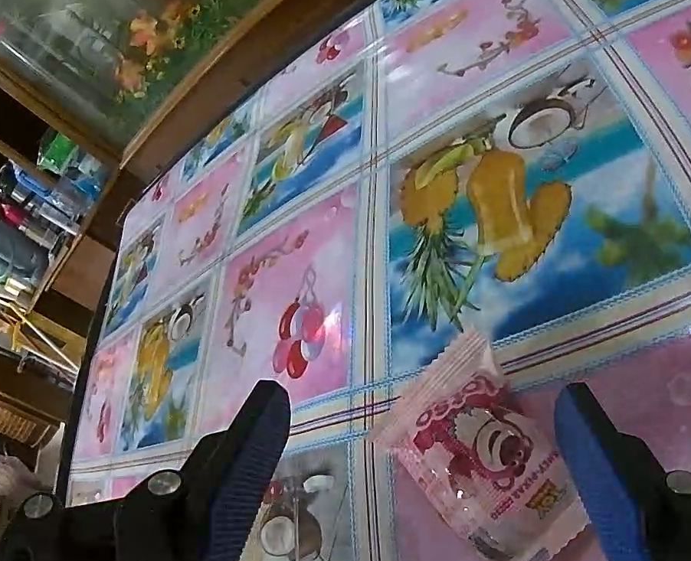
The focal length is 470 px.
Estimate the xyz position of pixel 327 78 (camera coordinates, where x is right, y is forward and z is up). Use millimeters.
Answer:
(-20, 388, 177)

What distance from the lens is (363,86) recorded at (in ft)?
1.087

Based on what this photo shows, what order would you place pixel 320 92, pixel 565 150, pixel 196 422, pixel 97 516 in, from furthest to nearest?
pixel 320 92 → pixel 196 422 → pixel 565 150 → pixel 97 516

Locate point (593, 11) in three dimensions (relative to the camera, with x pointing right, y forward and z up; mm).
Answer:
(130, 201, 149)

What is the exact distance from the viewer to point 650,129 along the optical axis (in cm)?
14.9

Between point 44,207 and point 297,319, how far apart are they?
5.257ft

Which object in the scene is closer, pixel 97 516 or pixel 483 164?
pixel 97 516

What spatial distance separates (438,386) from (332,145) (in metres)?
0.219

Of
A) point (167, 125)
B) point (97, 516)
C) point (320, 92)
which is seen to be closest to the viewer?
point (97, 516)

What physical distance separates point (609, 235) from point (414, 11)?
290mm

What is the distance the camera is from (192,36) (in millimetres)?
1115

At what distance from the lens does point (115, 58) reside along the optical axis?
1153 millimetres

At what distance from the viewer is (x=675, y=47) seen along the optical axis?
0.505 ft

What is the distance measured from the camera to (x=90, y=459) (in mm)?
399

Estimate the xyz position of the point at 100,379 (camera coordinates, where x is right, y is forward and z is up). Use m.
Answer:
(-0.273, 0.462, -0.108)

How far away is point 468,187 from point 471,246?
33 mm

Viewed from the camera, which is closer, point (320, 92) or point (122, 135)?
point (320, 92)

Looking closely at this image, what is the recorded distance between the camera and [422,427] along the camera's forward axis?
0.138 meters

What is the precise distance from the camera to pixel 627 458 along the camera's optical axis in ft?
0.240

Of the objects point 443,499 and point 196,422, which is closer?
point 443,499

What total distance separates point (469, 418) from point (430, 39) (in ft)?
0.904

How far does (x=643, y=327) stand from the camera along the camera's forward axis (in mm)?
124

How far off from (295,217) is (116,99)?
1294 mm
